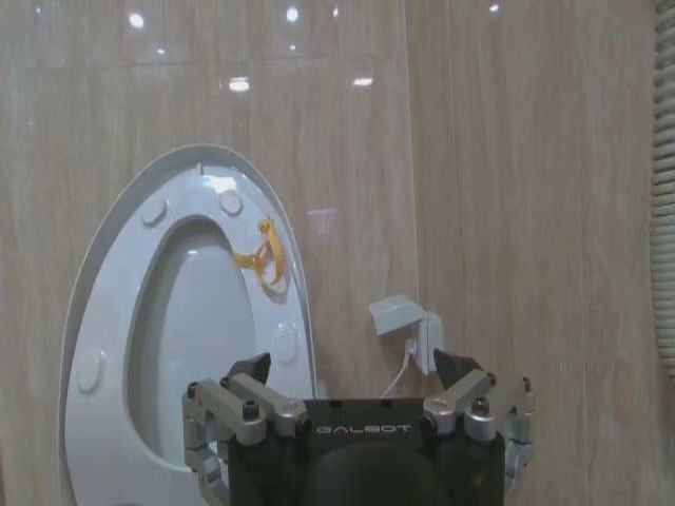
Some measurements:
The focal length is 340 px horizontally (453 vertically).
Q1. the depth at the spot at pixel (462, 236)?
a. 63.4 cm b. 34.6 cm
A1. a. 63.4 cm

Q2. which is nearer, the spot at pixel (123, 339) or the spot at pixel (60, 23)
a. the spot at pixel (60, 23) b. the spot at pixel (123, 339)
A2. b. the spot at pixel (123, 339)

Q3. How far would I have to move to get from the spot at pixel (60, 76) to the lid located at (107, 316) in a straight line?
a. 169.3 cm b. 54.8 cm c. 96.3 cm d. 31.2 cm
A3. b. 54.8 cm

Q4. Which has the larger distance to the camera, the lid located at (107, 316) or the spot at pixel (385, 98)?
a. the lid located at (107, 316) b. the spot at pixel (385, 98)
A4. b. the spot at pixel (385, 98)

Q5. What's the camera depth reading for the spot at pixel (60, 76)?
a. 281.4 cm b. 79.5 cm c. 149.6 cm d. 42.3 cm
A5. b. 79.5 cm

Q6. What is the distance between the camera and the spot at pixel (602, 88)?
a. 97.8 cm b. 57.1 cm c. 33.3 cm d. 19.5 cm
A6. c. 33.3 cm

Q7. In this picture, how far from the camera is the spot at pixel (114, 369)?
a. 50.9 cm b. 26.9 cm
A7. a. 50.9 cm

